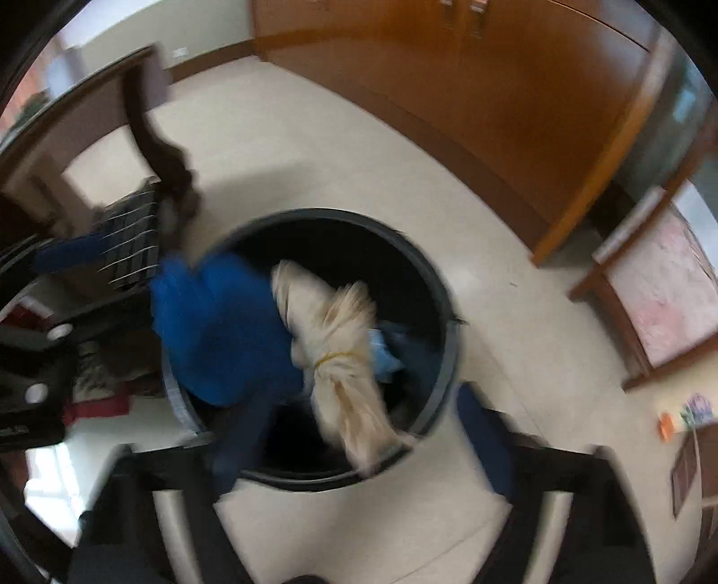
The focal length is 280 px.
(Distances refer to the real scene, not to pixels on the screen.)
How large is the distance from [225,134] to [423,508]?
1.177 metres

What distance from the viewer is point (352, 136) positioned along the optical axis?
2.379ft

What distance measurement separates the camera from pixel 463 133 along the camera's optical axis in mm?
530

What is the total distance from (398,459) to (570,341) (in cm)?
51.8

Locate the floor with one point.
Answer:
[598,419]

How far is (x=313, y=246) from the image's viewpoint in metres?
0.279

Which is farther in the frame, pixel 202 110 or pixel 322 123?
pixel 202 110

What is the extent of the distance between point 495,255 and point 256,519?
2.219 ft

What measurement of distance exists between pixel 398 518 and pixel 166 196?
77.8 centimetres

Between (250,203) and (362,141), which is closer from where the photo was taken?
(250,203)

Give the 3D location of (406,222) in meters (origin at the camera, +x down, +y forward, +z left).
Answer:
(-0.187, 0.567, -0.097)

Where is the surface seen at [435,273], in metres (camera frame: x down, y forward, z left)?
(-0.030, 0.221, -0.061)

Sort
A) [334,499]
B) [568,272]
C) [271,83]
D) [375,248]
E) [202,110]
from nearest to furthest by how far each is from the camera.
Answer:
[375,248]
[334,499]
[568,272]
[202,110]
[271,83]

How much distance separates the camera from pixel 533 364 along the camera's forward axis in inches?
17.28

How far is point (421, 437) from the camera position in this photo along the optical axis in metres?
0.166

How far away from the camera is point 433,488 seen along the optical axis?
347mm

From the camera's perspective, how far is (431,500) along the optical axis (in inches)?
13.29

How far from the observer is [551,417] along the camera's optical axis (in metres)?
0.393
